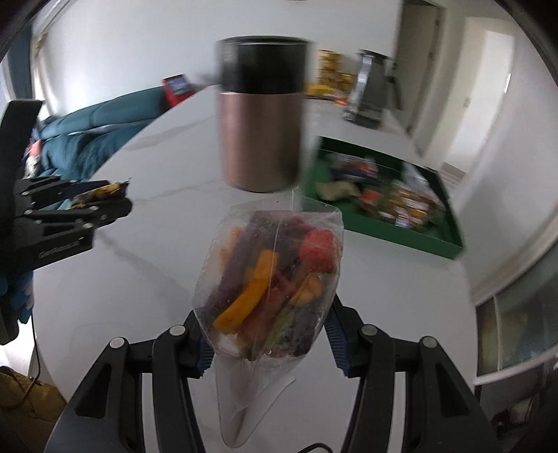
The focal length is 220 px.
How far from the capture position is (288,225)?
98mm

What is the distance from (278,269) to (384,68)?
26.12 inches

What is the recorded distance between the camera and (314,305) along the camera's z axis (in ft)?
0.26

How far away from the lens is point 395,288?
0.808 ft

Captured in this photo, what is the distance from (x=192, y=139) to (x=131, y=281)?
1.175 feet

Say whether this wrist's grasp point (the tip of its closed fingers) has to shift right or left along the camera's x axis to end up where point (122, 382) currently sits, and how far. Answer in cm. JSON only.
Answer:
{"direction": "left", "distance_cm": 5.1}

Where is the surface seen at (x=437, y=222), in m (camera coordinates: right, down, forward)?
(0.313, -0.020, 0.322)

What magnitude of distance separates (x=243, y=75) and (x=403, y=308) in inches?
13.98

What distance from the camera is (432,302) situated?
23.0 cm

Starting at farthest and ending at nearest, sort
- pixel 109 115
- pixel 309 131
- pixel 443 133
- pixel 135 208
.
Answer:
pixel 443 133, pixel 109 115, pixel 309 131, pixel 135 208

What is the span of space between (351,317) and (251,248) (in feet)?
0.18

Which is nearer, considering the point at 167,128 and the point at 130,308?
the point at 130,308

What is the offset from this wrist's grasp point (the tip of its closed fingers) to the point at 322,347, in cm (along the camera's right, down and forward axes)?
(5.1, 8.6, 7.3)

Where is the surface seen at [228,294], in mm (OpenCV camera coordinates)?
(-18, 24, 82)

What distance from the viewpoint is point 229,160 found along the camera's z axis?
32.1 cm

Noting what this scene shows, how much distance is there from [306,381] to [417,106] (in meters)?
2.61

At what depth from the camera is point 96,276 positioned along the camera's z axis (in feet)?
0.76

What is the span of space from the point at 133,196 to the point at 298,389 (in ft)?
1.30

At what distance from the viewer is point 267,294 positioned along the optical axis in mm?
79

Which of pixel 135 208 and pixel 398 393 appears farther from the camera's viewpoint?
pixel 135 208

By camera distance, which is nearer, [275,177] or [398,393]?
[398,393]

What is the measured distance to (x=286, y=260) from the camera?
0.09m

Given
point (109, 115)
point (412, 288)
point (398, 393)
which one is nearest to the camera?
point (398, 393)

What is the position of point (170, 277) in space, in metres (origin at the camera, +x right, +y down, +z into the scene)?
(-0.130, 0.055, 0.245)

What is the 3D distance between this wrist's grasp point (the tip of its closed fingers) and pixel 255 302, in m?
0.05

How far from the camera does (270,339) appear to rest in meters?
0.07

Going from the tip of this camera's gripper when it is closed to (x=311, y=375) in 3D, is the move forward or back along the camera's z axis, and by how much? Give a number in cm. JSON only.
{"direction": "forward", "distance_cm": 5.4}
